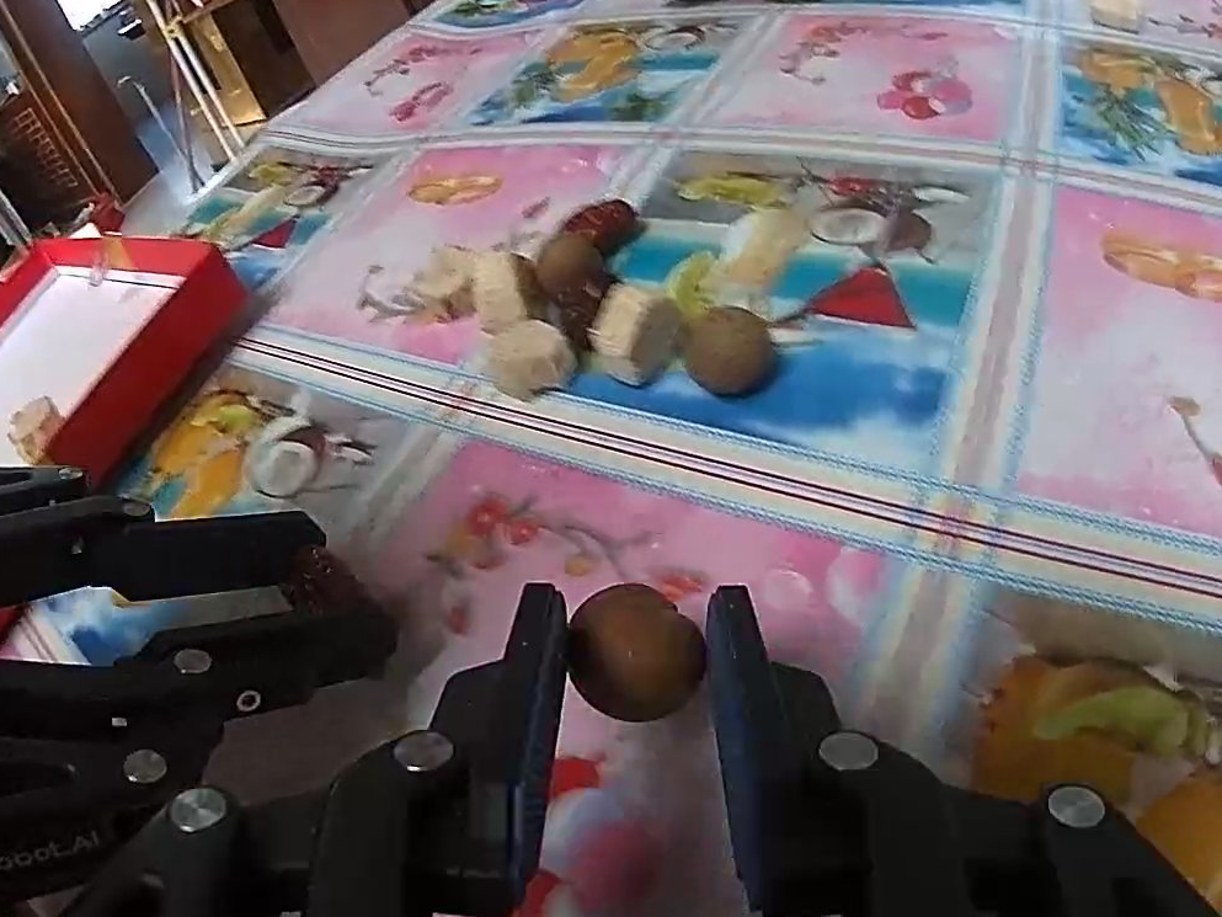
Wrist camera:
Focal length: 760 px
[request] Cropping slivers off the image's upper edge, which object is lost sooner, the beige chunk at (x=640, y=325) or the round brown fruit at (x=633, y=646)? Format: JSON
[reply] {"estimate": "the beige chunk"}
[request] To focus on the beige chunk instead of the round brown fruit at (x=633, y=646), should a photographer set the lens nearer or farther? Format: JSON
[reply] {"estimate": "farther"}
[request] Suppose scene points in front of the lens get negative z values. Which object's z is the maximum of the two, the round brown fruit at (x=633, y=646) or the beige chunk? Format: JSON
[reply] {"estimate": "the round brown fruit"}
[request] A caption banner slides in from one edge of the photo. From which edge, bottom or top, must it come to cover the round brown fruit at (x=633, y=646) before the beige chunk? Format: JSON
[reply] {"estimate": "bottom"}
